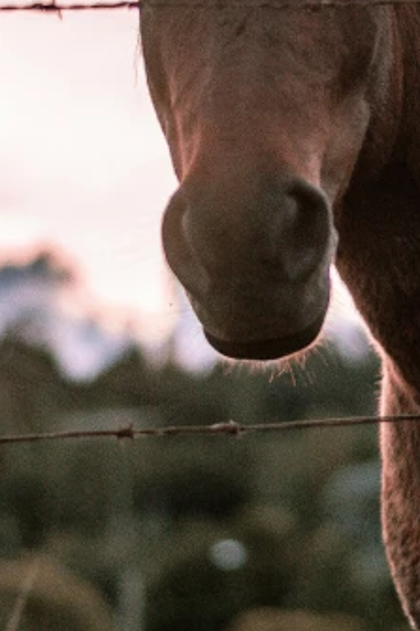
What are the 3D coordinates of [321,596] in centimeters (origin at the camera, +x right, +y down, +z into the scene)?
(267, 668, 3058)

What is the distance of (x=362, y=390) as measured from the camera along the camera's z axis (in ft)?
129

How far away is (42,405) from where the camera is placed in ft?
131

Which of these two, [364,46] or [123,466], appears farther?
[123,466]

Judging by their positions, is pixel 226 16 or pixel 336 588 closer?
pixel 226 16

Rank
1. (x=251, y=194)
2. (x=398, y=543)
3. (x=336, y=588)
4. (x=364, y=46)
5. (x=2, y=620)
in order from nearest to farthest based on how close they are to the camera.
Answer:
(x=251, y=194), (x=364, y=46), (x=398, y=543), (x=2, y=620), (x=336, y=588)

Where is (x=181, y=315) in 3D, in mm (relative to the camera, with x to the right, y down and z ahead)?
(-64, -1, 2930)

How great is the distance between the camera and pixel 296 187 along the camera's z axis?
7.75 feet

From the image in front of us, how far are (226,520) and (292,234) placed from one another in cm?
3482

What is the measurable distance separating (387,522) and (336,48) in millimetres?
1510

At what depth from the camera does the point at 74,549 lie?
32607mm

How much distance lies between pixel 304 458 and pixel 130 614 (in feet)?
28.0

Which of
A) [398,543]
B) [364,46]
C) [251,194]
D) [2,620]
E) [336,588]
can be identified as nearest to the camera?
[251,194]

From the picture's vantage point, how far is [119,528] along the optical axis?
106 ft

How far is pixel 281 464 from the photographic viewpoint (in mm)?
36283

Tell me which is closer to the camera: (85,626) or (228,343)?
(228,343)

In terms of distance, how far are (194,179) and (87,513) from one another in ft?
111

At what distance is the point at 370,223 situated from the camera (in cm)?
309

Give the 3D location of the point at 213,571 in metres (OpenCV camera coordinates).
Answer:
(0.11, 6.37, 32.09)

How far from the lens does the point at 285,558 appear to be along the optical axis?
3200cm

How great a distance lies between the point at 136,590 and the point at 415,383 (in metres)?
28.4

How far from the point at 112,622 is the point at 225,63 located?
933 inches

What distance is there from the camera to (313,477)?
35871mm
